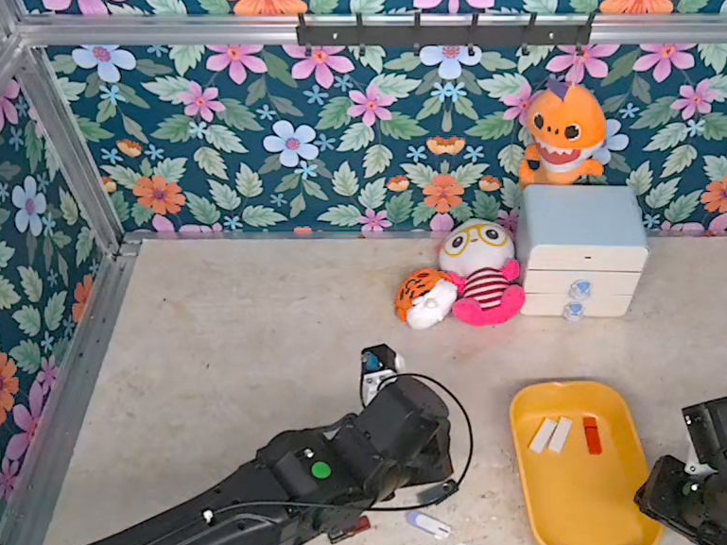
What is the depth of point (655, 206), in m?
1.221
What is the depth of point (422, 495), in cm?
92.2
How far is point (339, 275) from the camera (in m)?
1.182
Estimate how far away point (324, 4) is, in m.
0.942
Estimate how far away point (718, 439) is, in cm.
67.4
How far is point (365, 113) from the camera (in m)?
1.082
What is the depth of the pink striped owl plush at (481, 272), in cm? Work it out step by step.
True size ≈ 18.5 cm
Endpoints: (470, 218), (492, 327)
Size in pixels = sqrt((492 - 470)^2 + (327 - 218)^2) = 111 px
Focal length ≈ 690 px
Distance from the camera = focal length * true size / size in pixels = 690 * 18.5 / 111 = 115.0 cm
